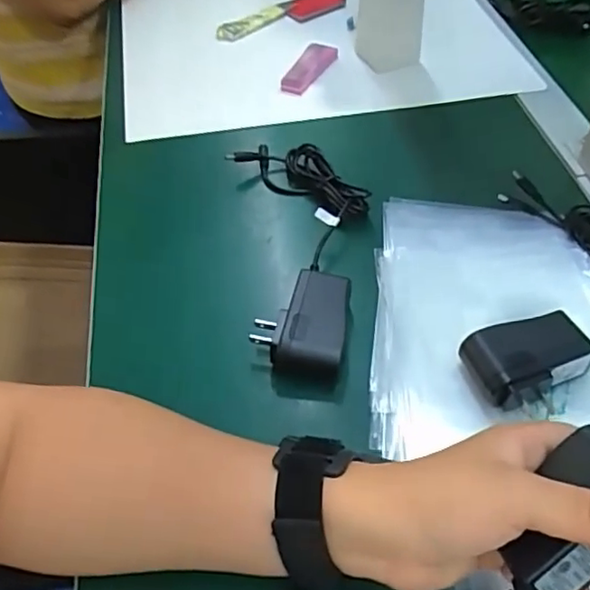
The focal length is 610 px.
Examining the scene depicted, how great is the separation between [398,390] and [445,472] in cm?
12.6

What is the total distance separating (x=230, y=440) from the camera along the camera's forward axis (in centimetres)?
30.5

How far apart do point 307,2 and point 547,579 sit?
2.158 ft

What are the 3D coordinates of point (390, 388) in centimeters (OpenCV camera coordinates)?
(6.1, 5.8, 38.2)

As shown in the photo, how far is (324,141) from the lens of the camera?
0.583m

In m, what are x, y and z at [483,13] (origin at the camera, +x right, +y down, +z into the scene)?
(0.222, -0.331, 0.690)

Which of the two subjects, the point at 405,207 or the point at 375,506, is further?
the point at 405,207

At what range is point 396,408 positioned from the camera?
1.238 ft

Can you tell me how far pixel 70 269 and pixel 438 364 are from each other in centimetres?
62.9

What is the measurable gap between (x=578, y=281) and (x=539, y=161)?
239 millimetres

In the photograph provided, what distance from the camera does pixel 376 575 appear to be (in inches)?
10.54

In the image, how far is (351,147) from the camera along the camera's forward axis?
1.939 feet

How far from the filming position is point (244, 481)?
0.293 metres

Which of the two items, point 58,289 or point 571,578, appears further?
point 58,289

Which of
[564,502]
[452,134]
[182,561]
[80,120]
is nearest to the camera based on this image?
[564,502]

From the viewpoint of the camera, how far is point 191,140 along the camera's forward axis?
54.7 cm

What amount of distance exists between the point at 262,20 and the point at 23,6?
27.4 centimetres

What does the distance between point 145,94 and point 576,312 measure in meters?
0.536

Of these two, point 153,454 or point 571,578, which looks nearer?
point 571,578

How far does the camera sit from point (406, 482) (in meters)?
0.258

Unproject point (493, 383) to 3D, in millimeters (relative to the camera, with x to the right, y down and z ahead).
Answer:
(116, 52, 351)

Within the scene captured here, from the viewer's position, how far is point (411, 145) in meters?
0.597

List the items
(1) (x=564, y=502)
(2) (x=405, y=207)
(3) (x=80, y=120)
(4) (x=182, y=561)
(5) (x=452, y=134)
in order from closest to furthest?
(1) (x=564, y=502) → (4) (x=182, y=561) → (2) (x=405, y=207) → (5) (x=452, y=134) → (3) (x=80, y=120)
